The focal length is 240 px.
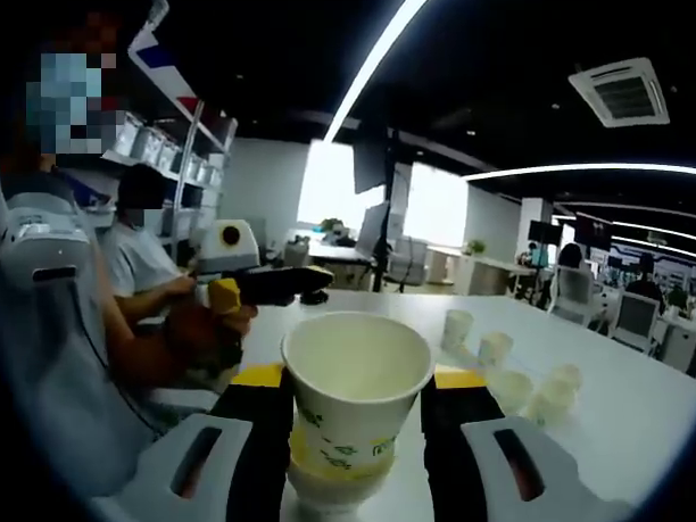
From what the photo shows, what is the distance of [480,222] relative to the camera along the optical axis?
560.9 centimetres

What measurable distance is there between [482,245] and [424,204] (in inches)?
73.34

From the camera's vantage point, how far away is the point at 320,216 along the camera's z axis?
5059 mm

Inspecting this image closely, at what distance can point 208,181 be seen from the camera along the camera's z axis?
248.1 cm

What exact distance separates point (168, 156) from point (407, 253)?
3.026 m

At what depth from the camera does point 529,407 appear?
10.17 inches

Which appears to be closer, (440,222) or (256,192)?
(256,192)

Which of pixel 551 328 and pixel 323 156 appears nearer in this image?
pixel 551 328

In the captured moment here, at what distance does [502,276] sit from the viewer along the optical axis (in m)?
3.849

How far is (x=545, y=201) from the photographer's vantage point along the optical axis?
4538 millimetres

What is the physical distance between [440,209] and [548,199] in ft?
10.391

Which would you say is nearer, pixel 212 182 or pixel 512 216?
pixel 212 182

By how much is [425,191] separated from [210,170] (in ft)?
15.280

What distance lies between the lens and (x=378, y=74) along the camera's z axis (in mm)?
2290

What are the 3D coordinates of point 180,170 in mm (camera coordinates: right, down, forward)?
(-1499, -801, 1651)

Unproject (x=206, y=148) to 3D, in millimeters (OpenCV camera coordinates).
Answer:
(-1879, -1475, 2529)

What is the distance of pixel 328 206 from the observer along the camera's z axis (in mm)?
5058

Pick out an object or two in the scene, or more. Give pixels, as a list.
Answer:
- person (58, 333)
- white table (616, 448)
